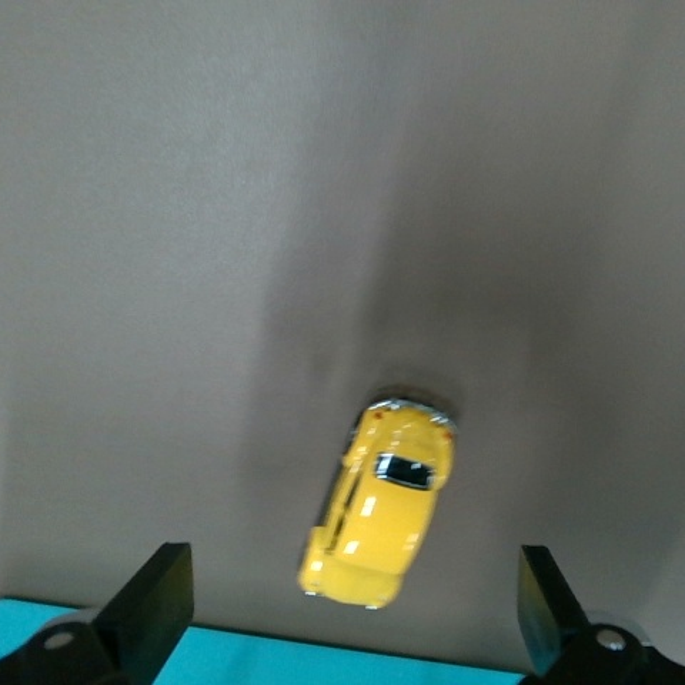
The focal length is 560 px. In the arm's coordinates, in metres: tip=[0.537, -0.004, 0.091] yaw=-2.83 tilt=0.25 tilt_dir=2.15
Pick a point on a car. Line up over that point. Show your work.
Car: at (381, 505)
Going straight down, the gripper lands at: (355, 431)
Error right in the picture ≈ 0.009 m
Error up in the picture ≈ -0.024 m
Picture right, in the arm's axes = (cos(yaw), sin(yaw)) = (cos(-2.83), sin(-2.83)) = (-0.952, -0.307)
Picture up, in the arm's axes = (-sin(yaw), cos(yaw)) = (0.307, -0.952)
Move = error right × picture right + error up × picture up = 0.009 × (-0.952, -0.307) + (-0.024) × (0.307, -0.952) = (-0.016, 0.020) m
Target = tip + move = (0.537, -0.004) + (-0.016, 0.020) = (0.521, 0.016) m
Length of the move = √((-0.016)² + 0.020²) = 0.026 m
Lined up already (within 0.02 m)? 0.026 ≥ 0.02, so no
